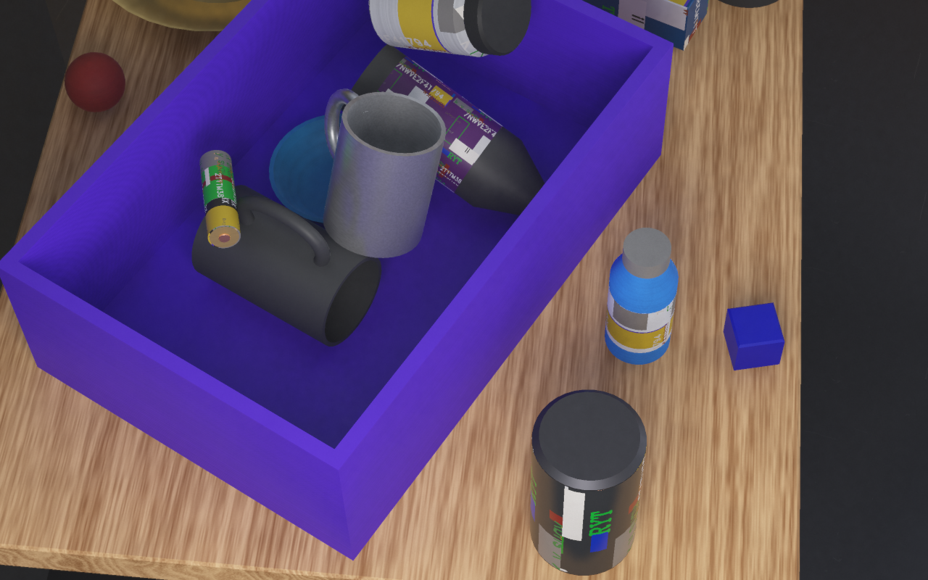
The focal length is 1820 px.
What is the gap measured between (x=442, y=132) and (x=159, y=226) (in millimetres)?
224

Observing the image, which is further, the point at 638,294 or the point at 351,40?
the point at 351,40

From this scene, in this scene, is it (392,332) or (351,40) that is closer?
(392,332)

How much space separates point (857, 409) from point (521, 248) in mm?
1020

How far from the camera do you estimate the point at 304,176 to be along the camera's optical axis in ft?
4.244

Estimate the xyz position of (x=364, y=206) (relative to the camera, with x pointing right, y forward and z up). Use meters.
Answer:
(-0.064, 1.162, 0.053)

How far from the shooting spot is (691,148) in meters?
1.311

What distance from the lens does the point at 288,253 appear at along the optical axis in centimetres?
118.3

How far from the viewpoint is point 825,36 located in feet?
7.752

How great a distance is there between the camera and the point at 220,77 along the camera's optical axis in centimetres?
123.1

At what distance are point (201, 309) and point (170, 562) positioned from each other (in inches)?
7.33

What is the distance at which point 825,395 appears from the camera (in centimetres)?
206.7

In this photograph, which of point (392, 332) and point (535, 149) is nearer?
point (392, 332)

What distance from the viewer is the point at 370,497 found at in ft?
3.638

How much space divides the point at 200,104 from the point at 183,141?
0.092 ft

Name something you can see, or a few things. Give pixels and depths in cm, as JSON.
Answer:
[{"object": "battery", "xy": [220, 199], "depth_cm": 116.9}]

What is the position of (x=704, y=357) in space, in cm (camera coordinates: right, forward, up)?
(16.0, 121.4, -4.5)

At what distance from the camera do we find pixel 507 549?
1139mm
